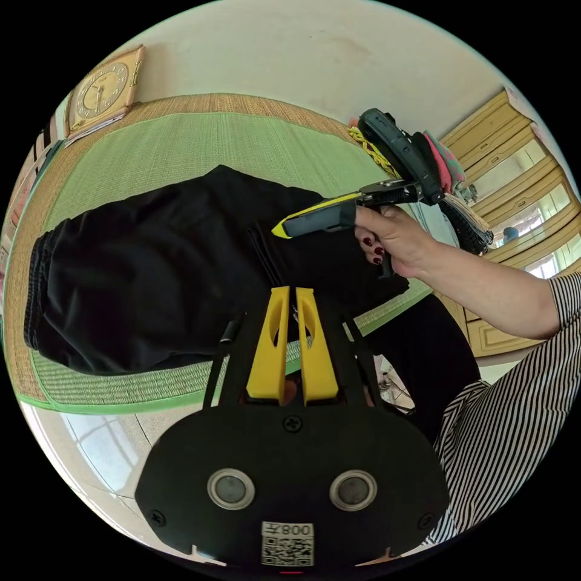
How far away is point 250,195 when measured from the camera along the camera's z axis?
0.32 meters

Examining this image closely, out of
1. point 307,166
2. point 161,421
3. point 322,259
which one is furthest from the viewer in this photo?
point 307,166

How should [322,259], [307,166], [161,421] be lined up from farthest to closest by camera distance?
[307,166] → [322,259] → [161,421]

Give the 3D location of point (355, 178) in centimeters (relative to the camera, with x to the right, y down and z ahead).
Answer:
(25.7, -47.4, 55.8)

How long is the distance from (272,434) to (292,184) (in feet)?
1.66

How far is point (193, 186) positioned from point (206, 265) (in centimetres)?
19.1

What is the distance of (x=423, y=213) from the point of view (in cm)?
68.9

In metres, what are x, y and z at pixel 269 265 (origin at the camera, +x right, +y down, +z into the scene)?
(-0.040, -0.053, 0.293)

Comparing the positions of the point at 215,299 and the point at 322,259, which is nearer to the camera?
the point at 215,299

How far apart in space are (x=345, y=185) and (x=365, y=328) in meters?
0.49

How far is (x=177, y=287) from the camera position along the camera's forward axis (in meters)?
0.22

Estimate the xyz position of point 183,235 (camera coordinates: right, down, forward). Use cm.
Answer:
(-18.6, -10.5, 24.5)

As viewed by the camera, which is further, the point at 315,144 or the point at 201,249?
the point at 315,144

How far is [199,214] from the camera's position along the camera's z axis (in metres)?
0.27

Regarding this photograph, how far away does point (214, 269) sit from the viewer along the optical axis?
254 millimetres

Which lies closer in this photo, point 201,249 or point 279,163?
point 201,249

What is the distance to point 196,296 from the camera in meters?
0.23

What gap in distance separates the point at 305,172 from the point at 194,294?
1.564 feet

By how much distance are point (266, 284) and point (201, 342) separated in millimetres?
135

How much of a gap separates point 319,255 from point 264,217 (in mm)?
136

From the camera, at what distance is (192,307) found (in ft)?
0.73

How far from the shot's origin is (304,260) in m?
0.33

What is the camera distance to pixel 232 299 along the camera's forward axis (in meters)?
0.25
